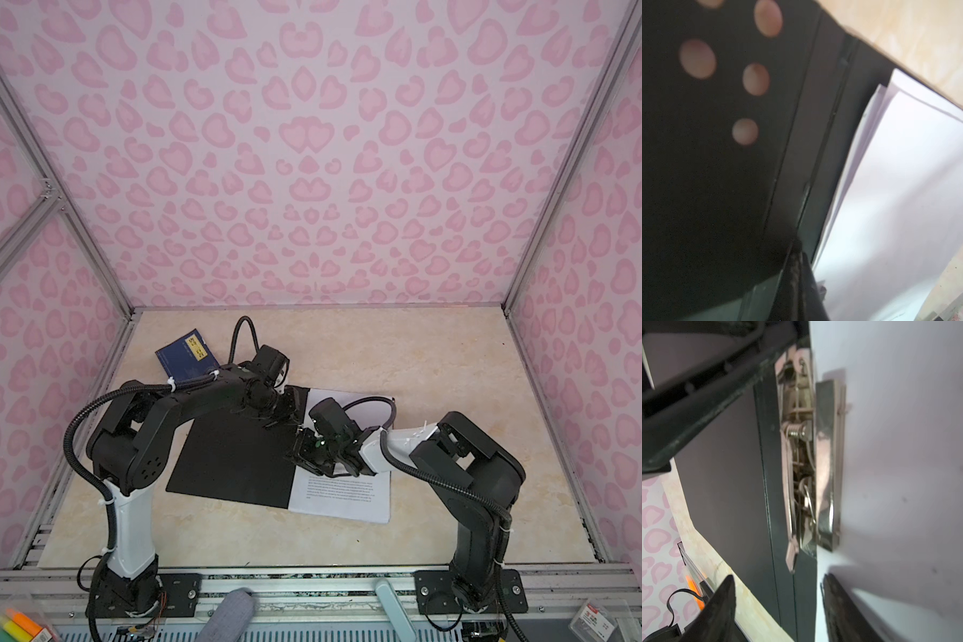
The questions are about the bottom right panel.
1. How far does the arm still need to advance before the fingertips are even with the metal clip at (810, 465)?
Approx. 0.02 m.
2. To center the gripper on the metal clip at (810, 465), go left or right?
Right.
